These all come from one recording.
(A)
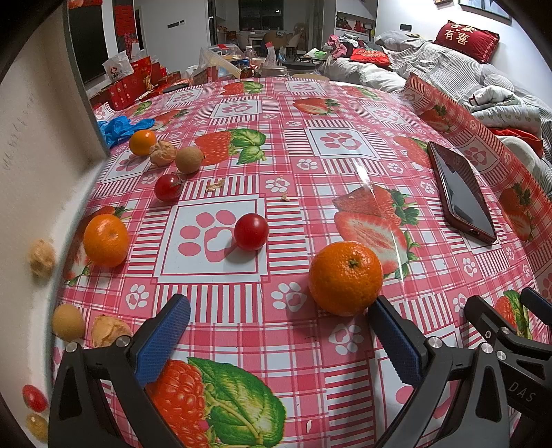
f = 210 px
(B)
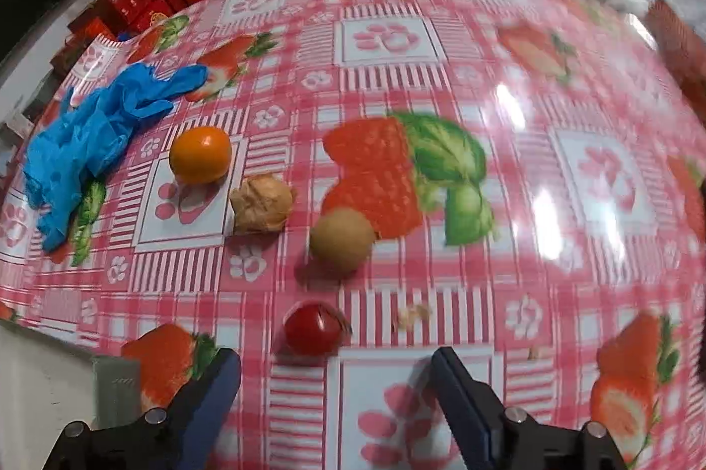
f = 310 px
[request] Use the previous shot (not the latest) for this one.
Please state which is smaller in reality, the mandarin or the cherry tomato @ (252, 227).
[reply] the cherry tomato
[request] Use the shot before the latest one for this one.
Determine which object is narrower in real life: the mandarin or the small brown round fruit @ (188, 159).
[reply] the small brown round fruit
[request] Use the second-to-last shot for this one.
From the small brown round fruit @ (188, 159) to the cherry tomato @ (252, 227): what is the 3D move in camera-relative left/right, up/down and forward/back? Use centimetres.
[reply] right 6.5 cm; down 6.4 cm; back 4.5 cm
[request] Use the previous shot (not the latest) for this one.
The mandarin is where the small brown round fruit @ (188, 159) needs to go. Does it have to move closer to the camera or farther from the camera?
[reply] closer
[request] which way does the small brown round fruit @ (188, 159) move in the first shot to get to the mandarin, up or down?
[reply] down
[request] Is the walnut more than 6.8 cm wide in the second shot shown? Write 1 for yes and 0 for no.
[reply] 0
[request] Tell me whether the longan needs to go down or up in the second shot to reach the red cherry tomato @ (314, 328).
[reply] down
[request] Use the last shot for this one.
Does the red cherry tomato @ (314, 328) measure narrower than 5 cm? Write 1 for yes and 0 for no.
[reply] 1
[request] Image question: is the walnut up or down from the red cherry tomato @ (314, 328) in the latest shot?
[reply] up
